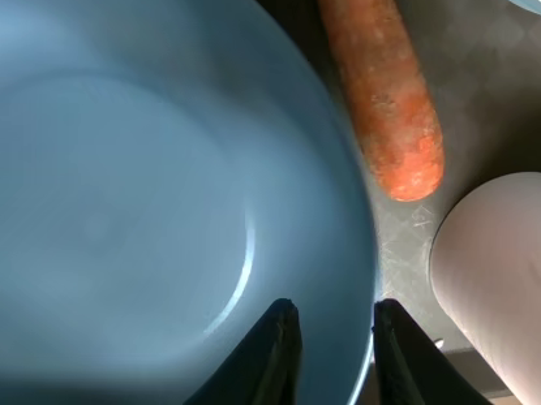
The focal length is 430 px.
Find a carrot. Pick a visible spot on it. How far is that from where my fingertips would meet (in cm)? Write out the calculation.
Where the fingertips would meet: at (326, 322), depth ≈ 9.5 cm
Carrot: at (385, 87), depth ≈ 13.3 cm
Ahead = object depth − fingertip depth = 13.3 − 9.5 = 3.8 cm
Right of the fingertips ≈ 1.8 cm
Down from the fingertips ≈ -6.0 cm
Straight-line distance = √(ahead² + right² + down²) = √(3.8² + 1.8² + (-6.0)²) = 7.3 cm
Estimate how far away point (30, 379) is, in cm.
16.9
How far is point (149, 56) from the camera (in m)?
0.14
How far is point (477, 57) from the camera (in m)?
0.16
